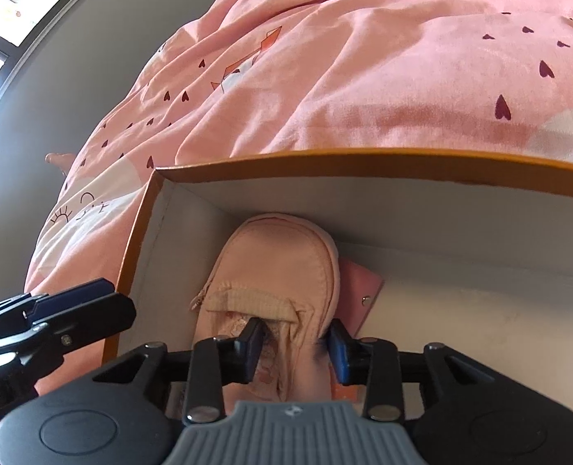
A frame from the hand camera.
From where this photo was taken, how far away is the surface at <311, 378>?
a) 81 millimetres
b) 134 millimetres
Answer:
b
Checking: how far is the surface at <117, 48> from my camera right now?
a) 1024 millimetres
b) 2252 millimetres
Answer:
a
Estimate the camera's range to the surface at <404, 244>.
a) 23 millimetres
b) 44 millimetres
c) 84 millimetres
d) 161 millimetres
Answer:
d
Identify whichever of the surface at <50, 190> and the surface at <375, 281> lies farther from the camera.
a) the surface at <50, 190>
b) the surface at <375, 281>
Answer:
a
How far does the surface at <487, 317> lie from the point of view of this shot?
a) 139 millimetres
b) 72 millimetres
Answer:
a
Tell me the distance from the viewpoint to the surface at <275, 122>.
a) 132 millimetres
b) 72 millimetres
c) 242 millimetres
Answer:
c
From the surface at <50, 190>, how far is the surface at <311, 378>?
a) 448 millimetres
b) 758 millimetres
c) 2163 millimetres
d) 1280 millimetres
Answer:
d
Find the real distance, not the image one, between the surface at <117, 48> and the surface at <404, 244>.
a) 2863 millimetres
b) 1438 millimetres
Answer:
b
